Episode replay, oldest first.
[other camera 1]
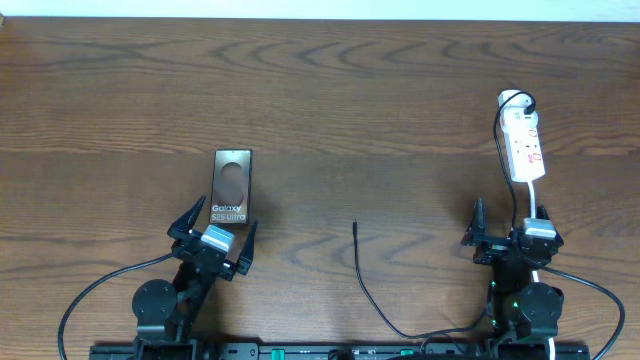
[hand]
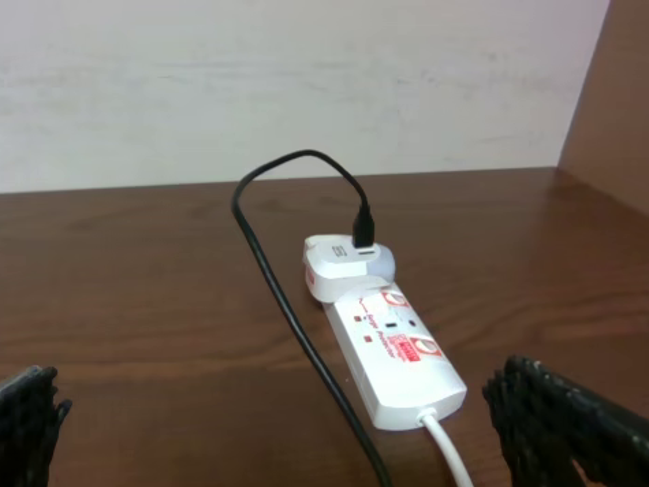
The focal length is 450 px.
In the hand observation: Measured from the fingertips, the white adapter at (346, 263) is 280 millimeters away.
